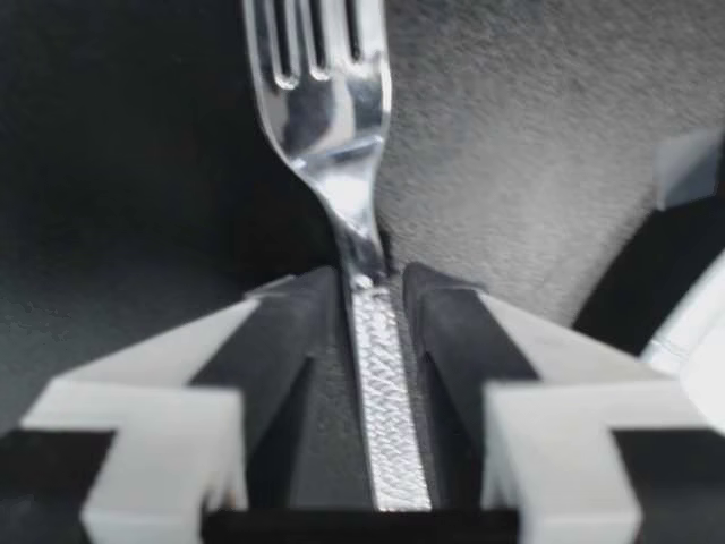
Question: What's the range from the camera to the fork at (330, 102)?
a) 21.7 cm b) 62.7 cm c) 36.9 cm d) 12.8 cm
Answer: d)

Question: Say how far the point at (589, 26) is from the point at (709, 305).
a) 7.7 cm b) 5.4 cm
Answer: a)

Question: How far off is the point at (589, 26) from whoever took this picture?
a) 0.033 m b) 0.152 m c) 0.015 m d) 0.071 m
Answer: b)

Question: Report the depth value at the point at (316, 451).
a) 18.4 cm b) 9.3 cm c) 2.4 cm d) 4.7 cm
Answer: a)

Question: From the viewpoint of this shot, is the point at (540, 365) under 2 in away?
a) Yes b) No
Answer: b)

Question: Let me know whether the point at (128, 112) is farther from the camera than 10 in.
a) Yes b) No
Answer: b)

